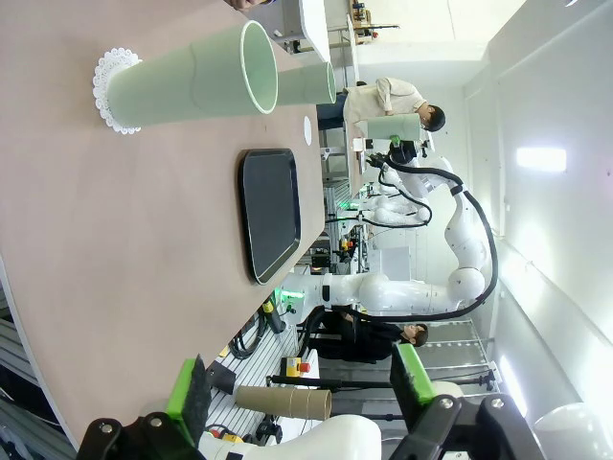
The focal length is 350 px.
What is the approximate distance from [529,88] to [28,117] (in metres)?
3.766

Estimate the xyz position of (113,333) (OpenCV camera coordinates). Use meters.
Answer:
(-0.197, 0.100, 0.305)

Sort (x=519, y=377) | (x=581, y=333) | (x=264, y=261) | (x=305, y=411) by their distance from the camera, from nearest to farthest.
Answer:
(x=264, y=261), (x=305, y=411), (x=581, y=333), (x=519, y=377)

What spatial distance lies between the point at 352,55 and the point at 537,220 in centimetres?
250.3

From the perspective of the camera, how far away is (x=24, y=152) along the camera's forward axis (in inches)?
7.93

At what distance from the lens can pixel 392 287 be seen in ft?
3.702

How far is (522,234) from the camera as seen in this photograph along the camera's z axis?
3.162 metres

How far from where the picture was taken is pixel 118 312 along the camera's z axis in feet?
1.032

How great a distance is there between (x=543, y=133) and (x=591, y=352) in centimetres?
196.4

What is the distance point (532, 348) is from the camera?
9.475 ft

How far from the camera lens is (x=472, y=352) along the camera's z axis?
4069mm

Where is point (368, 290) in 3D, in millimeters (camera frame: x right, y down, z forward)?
(204, 188, 1139)

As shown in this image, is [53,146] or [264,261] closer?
[53,146]

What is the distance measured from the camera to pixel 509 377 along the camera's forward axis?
3322mm

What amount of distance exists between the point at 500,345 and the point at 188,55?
4531mm

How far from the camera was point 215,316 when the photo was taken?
0.509 m

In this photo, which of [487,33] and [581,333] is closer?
[581,333]

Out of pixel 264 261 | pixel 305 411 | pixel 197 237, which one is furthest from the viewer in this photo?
pixel 305 411

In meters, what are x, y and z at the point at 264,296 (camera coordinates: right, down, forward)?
(-0.088, 0.128, 0.705)

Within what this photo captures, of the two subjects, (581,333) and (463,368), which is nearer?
(581,333)

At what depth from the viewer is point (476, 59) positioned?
343.7cm

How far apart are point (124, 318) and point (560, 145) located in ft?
10.536

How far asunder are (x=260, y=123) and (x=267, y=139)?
0.166ft
